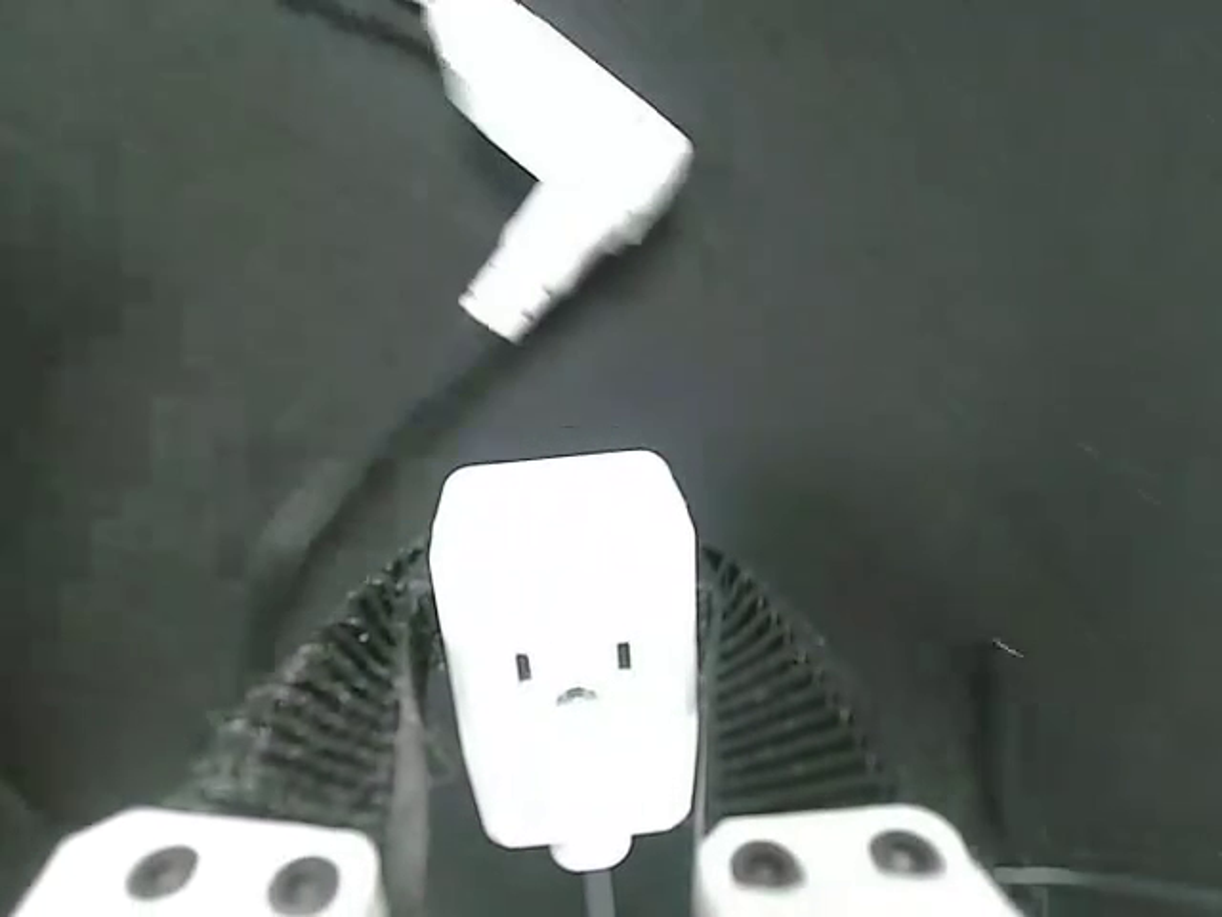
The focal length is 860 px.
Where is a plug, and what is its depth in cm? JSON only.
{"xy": [562, 558], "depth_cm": 10.9}
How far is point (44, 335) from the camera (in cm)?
20.1
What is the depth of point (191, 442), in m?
0.205
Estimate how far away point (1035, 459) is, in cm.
23.6
